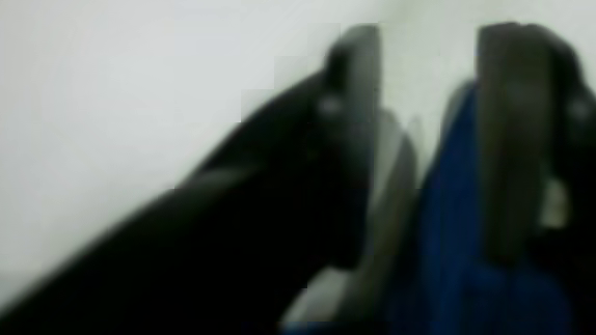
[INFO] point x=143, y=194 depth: 150 millimeters
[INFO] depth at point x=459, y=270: 132 millimeters
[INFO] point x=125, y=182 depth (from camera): 151 millimeters
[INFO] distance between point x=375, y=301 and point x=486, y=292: 26 millimeters
